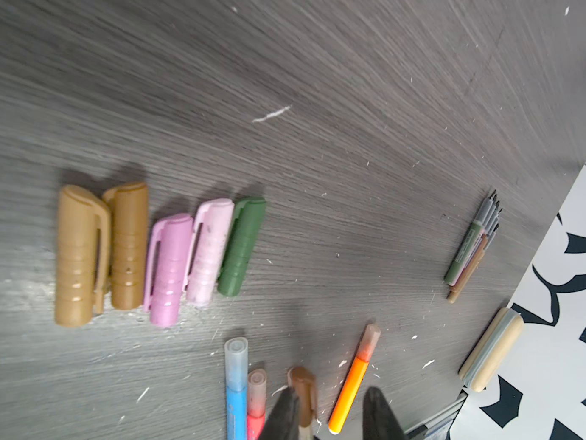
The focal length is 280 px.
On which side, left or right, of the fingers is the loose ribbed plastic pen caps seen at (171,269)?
left
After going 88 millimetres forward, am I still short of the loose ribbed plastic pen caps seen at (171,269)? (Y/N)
N
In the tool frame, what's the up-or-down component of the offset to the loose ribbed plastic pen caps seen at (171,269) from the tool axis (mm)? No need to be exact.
12 up
